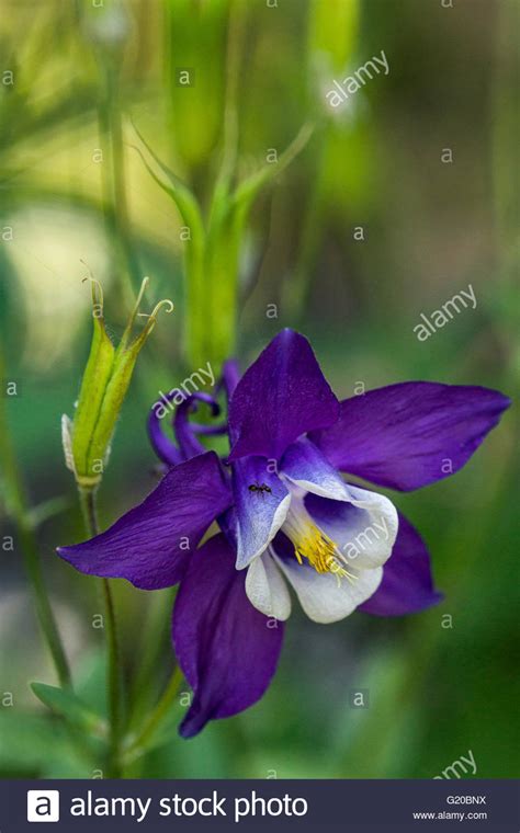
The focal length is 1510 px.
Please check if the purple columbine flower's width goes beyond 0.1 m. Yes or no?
No.

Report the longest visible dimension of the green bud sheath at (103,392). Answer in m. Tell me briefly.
Somewhere around 0.025 m.

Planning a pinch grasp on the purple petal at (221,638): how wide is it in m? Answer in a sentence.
It's about 0.013 m across.

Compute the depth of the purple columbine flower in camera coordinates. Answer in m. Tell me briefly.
0.175 m or so.

